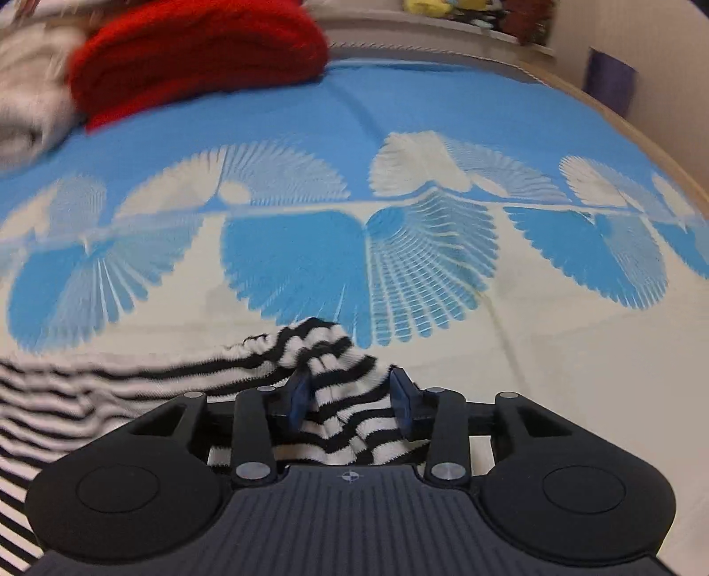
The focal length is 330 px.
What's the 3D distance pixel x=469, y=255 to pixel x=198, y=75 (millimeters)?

About 638 mm.

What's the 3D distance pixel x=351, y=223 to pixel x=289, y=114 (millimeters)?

About 304 mm.

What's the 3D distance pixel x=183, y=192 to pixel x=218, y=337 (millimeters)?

About 214 mm.

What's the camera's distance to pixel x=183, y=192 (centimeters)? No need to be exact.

It's about 34 cm away.

